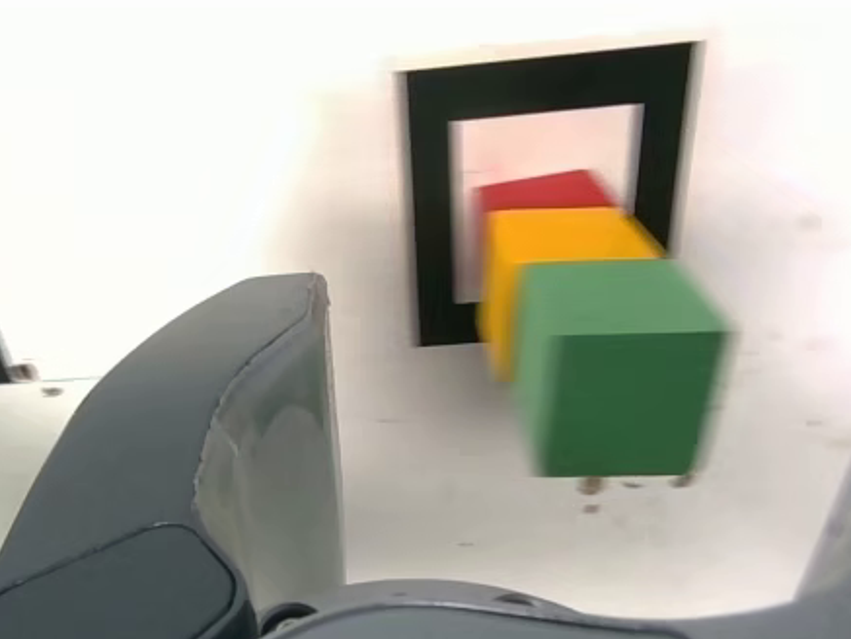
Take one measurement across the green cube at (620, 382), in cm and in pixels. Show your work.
Physical size ≈ 5.3 cm
Edges: (620, 262), (620, 474)
Size in the image = 474 − 262 = 212 px
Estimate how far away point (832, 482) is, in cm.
32.9
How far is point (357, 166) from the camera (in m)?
0.270
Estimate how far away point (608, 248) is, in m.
0.204
